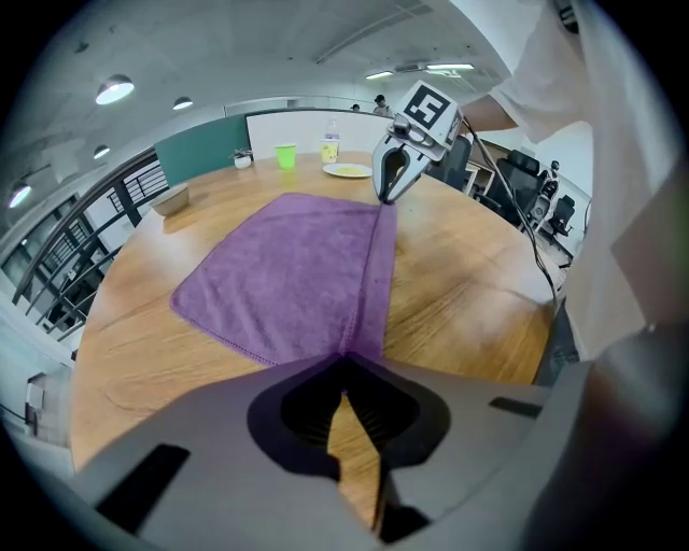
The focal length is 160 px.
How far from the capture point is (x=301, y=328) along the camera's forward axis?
0.132 metres

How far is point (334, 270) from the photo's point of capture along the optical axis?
0.178 meters

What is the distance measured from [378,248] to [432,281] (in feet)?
0.261

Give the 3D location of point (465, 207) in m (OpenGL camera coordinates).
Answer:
(0.327, 0.181, -0.353)

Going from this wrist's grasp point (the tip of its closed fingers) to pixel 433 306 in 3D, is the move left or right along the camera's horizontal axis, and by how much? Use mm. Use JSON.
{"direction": "right", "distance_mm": 86}

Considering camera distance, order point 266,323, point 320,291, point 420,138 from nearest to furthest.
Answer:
point 266,323, point 320,291, point 420,138

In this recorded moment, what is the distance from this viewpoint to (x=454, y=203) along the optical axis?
0.356m

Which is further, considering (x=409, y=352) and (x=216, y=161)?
(x=216, y=161)

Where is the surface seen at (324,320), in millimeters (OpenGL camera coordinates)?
(-16, -40, -139)

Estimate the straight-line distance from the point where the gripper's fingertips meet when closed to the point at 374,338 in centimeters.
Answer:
3.4

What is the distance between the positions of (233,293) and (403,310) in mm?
174

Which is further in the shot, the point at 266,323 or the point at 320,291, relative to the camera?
the point at 320,291

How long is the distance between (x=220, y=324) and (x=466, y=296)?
0.264m

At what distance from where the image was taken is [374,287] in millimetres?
165

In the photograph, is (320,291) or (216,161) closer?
(320,291)

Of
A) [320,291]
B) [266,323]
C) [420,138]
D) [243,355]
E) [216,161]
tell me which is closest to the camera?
[243,355]

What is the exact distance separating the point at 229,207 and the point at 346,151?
28.61 inches

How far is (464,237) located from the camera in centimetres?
25.0

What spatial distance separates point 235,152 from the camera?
17.60 inches

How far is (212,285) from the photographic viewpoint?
0.154 meters

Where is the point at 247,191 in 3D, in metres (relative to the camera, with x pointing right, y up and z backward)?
(-0.236, 0.207, -0.339)

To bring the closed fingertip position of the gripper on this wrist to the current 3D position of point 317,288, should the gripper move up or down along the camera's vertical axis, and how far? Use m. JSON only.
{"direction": "up", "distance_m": 0.039}

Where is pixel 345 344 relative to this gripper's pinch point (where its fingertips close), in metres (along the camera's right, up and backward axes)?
(-0.006, -0.008, -0.024)

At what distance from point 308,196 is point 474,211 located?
0.418m

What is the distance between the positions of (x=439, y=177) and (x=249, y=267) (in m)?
1.541

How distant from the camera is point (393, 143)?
0.224 m

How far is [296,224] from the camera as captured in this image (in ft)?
0.780
